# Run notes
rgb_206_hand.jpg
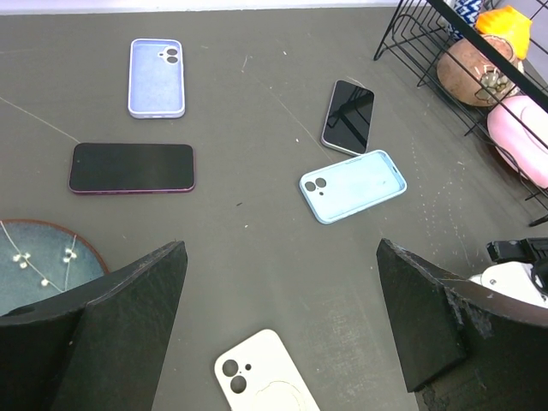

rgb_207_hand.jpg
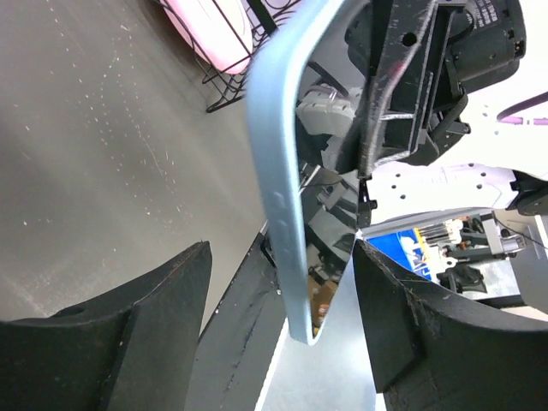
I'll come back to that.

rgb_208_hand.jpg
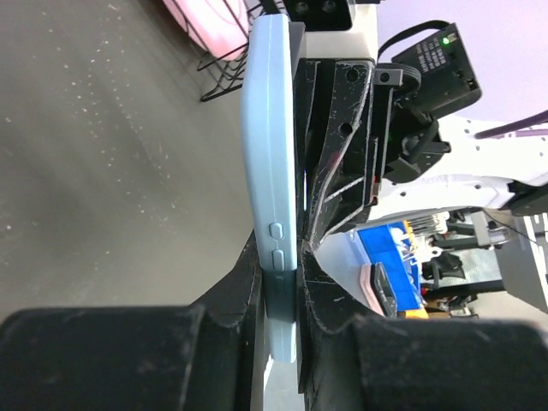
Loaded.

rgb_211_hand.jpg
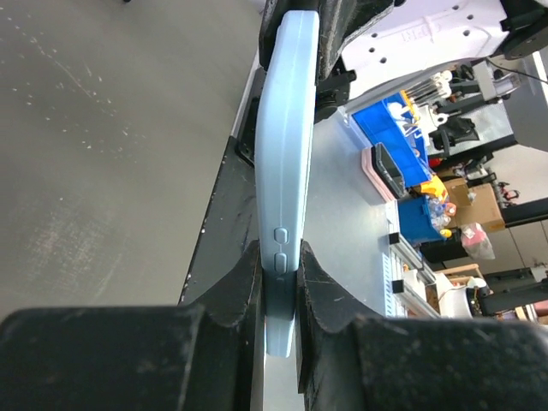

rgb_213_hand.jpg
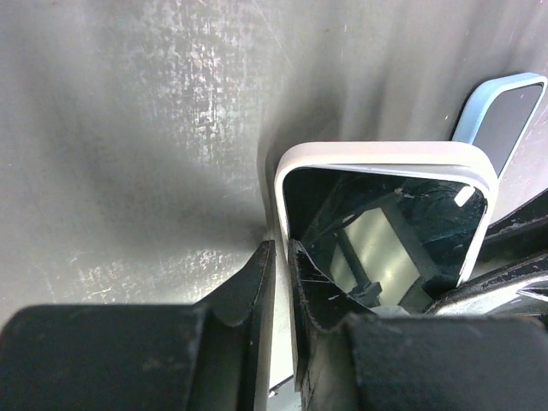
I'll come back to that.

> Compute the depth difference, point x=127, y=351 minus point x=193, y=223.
approximately -3.5 inches
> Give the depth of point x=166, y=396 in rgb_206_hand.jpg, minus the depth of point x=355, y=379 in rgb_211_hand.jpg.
11.4 inches
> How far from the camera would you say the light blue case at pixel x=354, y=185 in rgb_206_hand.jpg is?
approximately 18.9 inches
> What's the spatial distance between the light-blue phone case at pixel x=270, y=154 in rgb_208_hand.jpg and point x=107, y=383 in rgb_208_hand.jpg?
approximately 2.3 inches
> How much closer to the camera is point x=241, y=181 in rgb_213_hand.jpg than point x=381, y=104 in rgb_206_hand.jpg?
17.5 inches
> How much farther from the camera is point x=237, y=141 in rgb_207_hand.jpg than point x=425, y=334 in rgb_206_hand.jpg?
16.7 inches
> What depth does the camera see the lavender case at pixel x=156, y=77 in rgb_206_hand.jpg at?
approximately 19.7 inches
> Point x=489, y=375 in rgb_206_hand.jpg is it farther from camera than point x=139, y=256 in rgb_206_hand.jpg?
no
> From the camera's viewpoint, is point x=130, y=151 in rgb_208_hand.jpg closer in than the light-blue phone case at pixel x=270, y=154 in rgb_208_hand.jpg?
no
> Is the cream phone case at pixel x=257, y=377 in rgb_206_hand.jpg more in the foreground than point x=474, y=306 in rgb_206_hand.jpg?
no
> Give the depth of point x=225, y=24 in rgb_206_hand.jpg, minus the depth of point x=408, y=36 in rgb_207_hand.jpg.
16.4 inches
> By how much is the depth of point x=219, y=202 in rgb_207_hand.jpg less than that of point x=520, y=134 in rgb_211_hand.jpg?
20.4 inches
